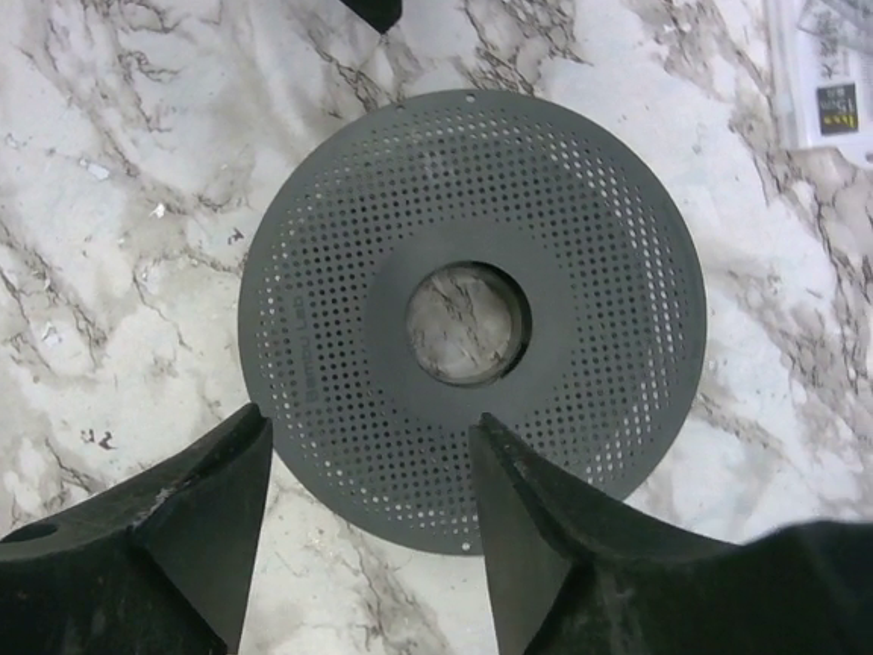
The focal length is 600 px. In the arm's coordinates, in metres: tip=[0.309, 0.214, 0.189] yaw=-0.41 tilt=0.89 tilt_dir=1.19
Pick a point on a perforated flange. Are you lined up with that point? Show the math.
Perforated flange: pixel (506, 182)
Spot straight below the gripper: (391, 400)
Gap right in the image ~ 0.051 m
Gap up in the image ~ 0.091 m
Image right, in the arm's axes = (cos(yaw), sin(yaw)) = (cos(-0.41), sin(-0.41)) = (0.917, -0.399)
Image up, in the arm's axes = (-sin(yaw), cos(yaw)) = (0.399, 0.917)
Move = gap right * image right + gap up * image up = 0.051 * (0.917, -0.399) + 0.091 * (0.399, 0.917) = (0.083, 0.063) m
Target = tip + move = (0.309, 0.214) + (0.083, 0.063) = (0.392, 0.277) m
Distance to move = sqrt(0.083**2 + 0.063**2) = 0.104 m
Lined up (within 0.02 m)? 0.104 >= 0.02, so no
